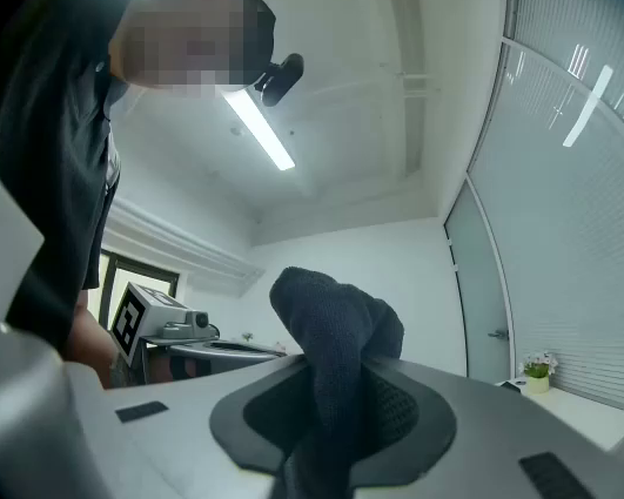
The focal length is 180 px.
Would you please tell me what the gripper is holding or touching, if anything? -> The gripper appears to be touching a dark, soft piece of fabric.
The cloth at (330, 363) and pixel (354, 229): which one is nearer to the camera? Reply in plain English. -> Depth-wise, of the cloth at (330, 363) and pixel (354, 229), the nearer is the cloth at (330, 363).
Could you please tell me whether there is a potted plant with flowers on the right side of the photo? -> Yes, there is.
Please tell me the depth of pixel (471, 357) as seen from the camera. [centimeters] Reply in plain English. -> Pixel (471, 357) lies at roughly 116 cm from the camera.
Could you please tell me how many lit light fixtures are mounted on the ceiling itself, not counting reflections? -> There is one lit light fixture on the ceiling.
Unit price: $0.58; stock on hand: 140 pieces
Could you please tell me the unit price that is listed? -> It is $0.58.
